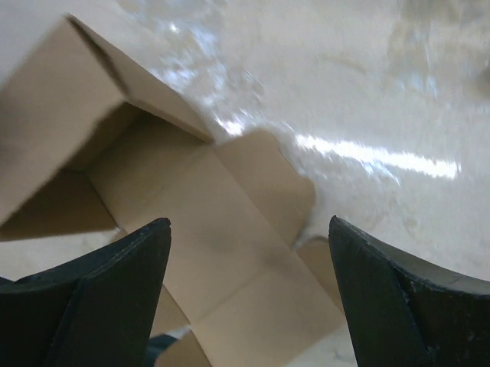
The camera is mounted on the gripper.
### How far would my fingertips travel in a straight line to get to the box at pixel [106, 151], in inches?
6.7 inches in a straight line.

